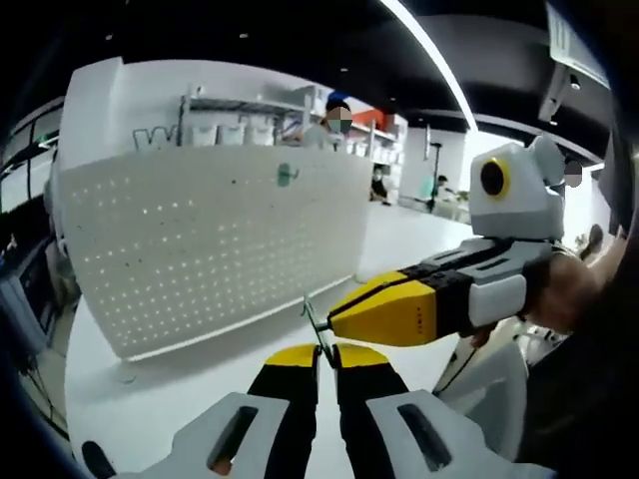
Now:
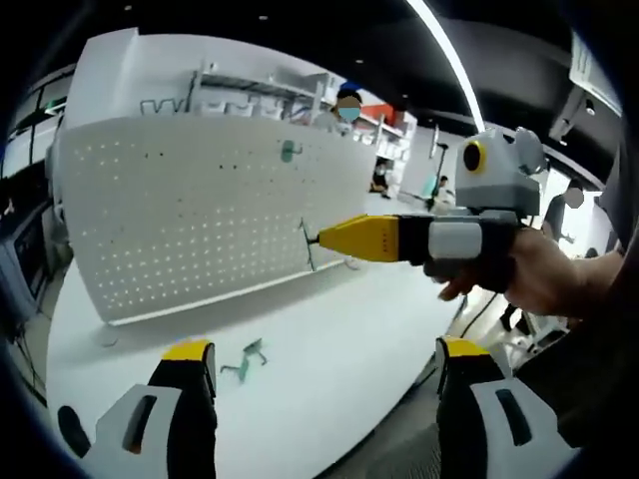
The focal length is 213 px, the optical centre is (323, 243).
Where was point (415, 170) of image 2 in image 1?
[412, 172]
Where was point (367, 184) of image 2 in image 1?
[367, 194]
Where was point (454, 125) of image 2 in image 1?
[445, 121]
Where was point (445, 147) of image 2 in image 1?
[439, 145]
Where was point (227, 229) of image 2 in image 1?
[232, 258]
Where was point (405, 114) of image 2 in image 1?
[395, 116]
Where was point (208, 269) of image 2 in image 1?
[218, 300]
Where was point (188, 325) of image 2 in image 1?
[204, 356]
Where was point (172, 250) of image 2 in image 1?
[180, 285]
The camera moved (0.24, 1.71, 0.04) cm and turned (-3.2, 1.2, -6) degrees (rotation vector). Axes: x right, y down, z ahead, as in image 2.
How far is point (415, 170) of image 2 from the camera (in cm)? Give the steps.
Match in image 1: (412, 172)
Lens distortion: too large to triangulate
Estimated depth ≈ 462.4 cm
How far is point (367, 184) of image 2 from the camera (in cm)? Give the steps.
Match in image 1: (367, 194)
Lens distortion: small
Corrected for the turn = (367, 194) rotated by (3.2, -1.2, 6) degrees = (368, 186)
Parallax in y = 186 - 184 = 2 px, too small to triangulate
Estimated depth ≈ 58.9 cm
